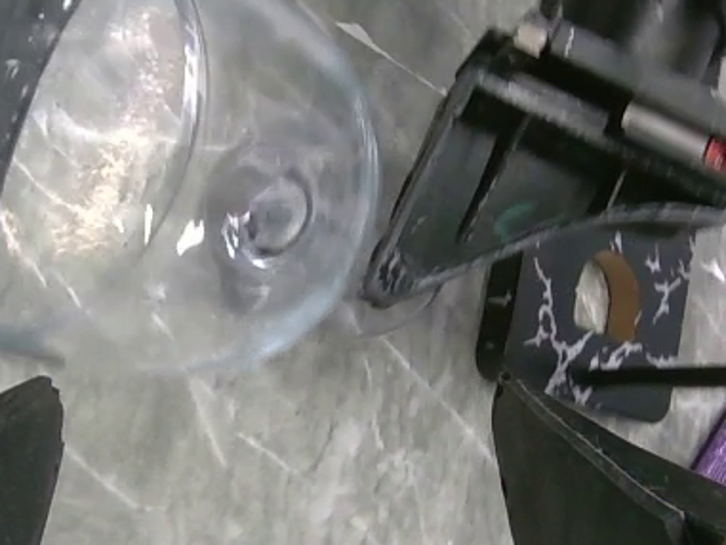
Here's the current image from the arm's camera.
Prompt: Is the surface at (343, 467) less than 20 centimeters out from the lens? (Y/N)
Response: N.

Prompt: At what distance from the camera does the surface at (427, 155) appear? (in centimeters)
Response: 26

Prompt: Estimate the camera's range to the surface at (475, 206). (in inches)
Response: 10

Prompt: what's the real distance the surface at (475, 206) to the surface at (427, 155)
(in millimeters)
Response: 24

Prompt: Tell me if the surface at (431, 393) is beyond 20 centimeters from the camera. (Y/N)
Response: Y.

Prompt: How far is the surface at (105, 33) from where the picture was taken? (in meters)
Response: 0.28

